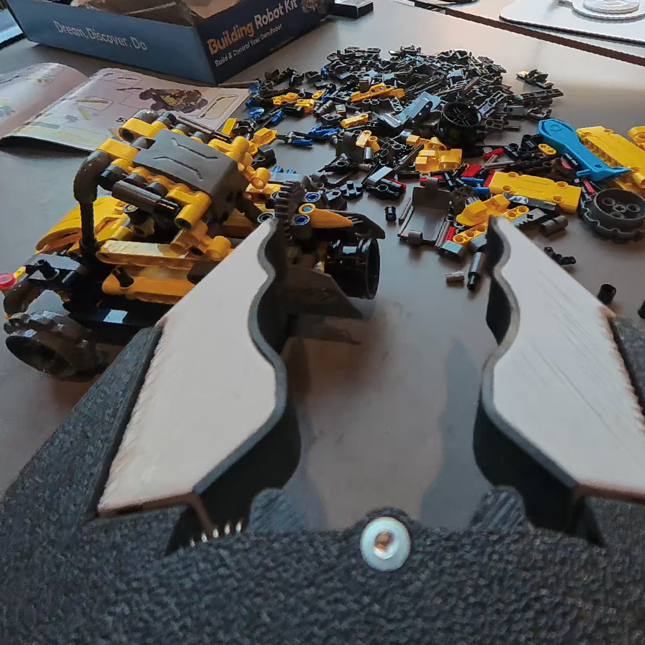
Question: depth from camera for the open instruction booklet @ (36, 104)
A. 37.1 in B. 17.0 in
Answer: B

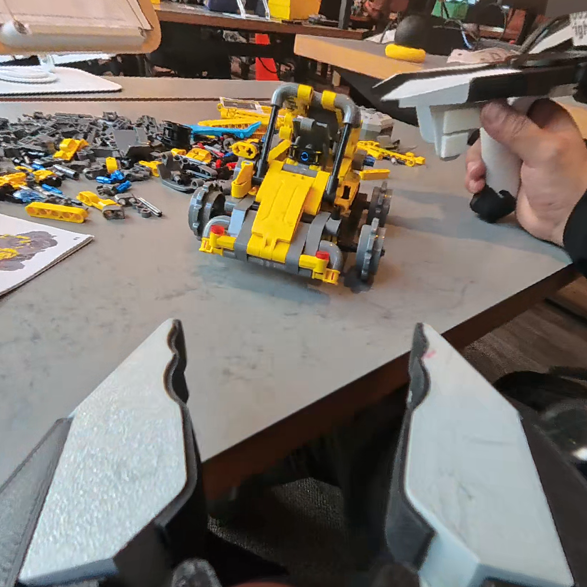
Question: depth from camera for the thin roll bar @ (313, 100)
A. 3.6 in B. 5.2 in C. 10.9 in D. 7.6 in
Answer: C

